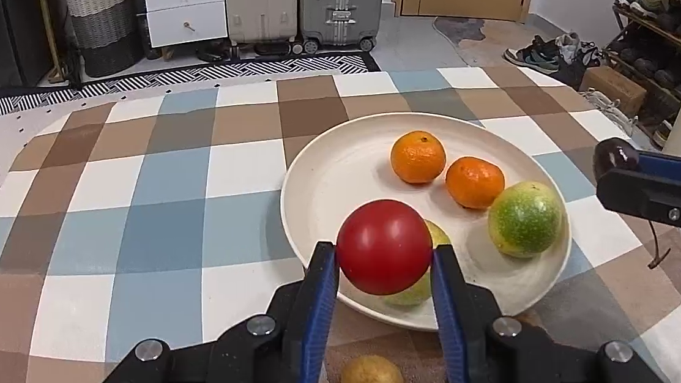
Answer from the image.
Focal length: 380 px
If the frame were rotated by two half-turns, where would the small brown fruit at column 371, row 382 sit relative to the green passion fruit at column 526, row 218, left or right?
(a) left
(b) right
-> a
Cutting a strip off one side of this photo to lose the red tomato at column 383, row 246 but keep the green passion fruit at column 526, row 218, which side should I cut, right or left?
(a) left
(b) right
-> a
